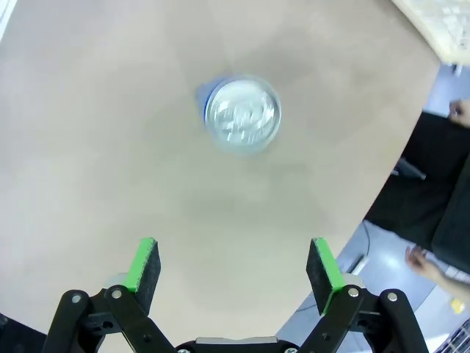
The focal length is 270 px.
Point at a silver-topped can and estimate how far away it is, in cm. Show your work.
Pixel: (242, 109)
Opposite edges: (242, 76), (242, 151)
Span in pixels = 151 − 76 = 75 px
Physical span ≈ 5.3 cm
Distance = focal length × physical span / span in pixels = 270 × 5.3 / 75 = 19.1 cm
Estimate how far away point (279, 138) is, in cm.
32.4
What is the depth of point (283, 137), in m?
0.324
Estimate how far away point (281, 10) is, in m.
0.262
